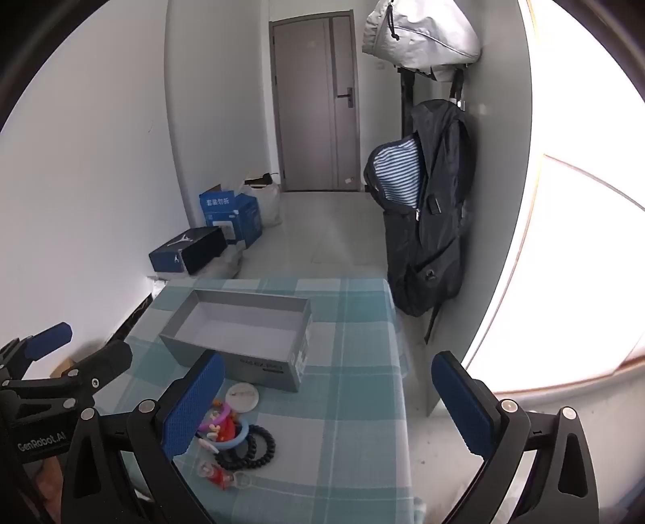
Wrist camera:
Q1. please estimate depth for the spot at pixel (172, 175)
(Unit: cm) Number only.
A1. 107.7

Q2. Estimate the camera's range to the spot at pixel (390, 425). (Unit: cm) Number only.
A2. 21.9

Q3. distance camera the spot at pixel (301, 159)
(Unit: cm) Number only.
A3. 233.5

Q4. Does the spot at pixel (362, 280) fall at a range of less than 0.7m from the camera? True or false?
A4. true

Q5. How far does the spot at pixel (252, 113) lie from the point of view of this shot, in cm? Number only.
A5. 180.5

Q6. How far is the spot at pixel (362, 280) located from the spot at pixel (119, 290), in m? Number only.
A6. 1.084

